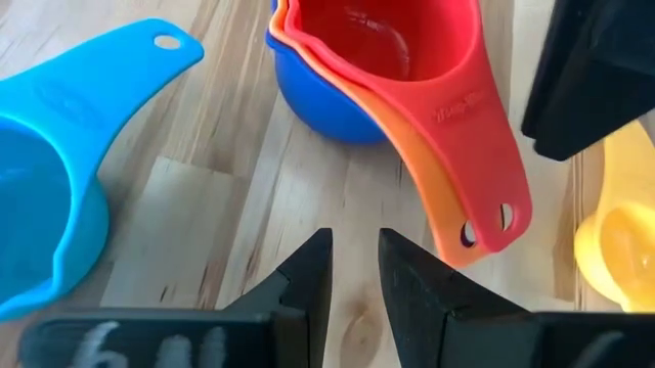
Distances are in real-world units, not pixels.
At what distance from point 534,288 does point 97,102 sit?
215 millimetres

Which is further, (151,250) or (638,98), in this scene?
(151,250)

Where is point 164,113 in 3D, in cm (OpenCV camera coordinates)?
(-7.9, -3.5, 15.8)

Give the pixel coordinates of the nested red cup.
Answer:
(430, 71)

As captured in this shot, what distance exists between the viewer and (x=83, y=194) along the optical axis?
106 millimetres

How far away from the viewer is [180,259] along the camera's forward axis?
14.3cm

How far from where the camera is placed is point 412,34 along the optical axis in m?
0.164

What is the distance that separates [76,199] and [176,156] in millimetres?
54

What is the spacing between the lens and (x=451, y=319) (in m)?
0.058

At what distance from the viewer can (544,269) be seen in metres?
0.176

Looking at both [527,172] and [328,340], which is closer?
[328,340]

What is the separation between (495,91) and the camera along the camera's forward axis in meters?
0.123

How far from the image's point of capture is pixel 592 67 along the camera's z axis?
0.097m

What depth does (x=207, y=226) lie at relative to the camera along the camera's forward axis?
149 millimetres

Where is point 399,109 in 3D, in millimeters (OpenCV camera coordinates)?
(23, -26, 110)

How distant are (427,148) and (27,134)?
0.137 meters

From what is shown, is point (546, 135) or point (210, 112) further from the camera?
point (210, 112)

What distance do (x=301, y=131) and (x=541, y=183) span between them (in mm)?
142
